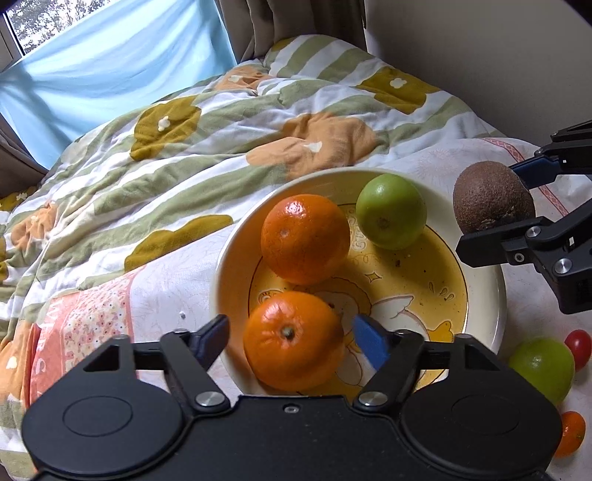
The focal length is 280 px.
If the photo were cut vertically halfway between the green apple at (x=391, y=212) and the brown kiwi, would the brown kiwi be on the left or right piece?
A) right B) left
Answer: A)
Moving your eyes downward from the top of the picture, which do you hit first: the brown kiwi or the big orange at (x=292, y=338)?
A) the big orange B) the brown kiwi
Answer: B)
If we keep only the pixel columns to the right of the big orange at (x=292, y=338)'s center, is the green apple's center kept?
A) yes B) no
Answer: A)
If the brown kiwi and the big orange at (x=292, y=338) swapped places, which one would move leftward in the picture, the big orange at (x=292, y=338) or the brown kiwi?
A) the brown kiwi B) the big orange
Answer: A)
